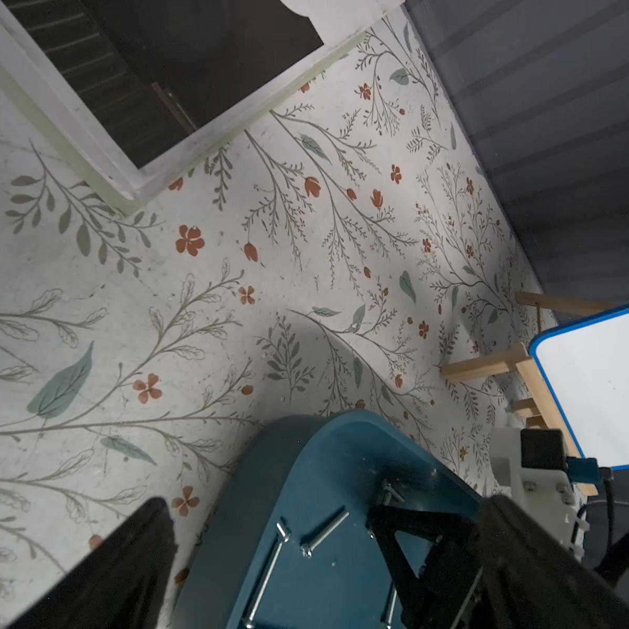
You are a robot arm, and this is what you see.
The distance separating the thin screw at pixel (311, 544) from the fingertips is 170 millimetres.
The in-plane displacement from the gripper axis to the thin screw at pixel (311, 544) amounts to 7 millimetres left and 148 millimetres down.
